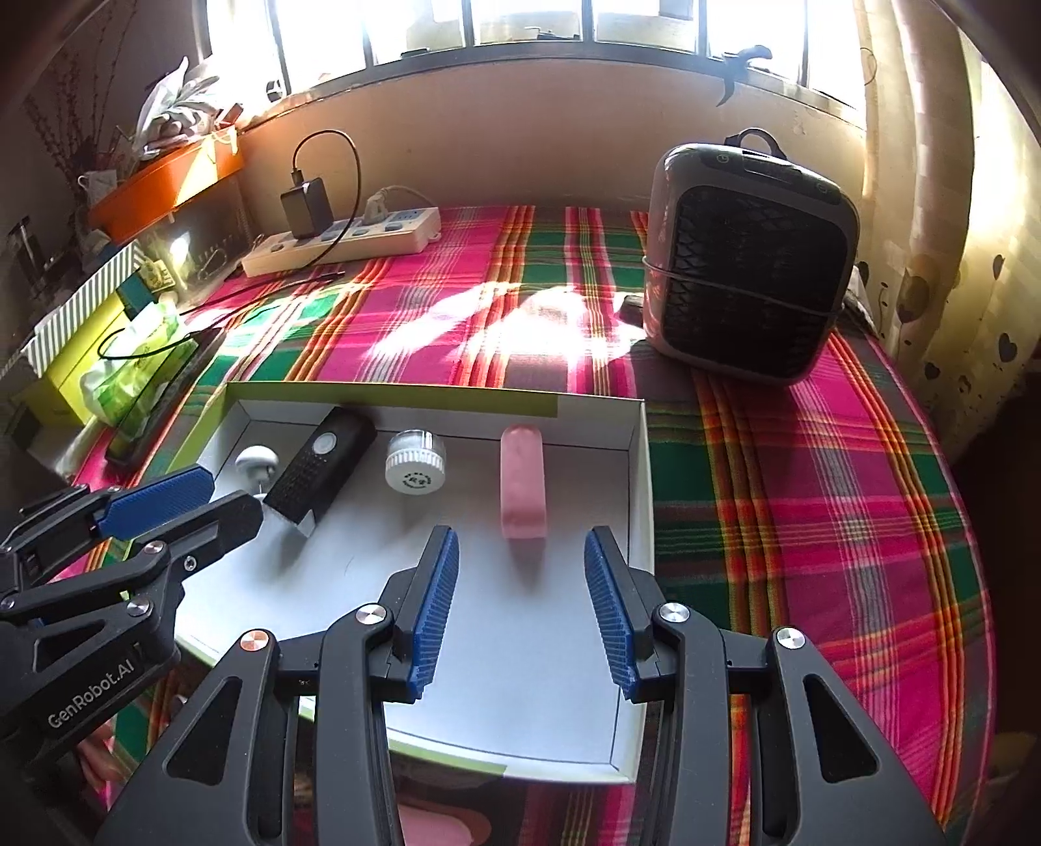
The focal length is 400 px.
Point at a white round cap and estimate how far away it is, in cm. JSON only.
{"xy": [415, 461], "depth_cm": 16.2}
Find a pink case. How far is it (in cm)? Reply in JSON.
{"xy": [522, 482], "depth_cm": 15.7}
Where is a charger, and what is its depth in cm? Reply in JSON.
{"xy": [308, 208], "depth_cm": 34.4}
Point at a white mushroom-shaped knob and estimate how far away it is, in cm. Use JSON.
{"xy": [257, 464], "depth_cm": 17.5}
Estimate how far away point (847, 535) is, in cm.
14.8
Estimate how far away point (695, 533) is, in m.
0.16
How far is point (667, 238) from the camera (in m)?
0.17
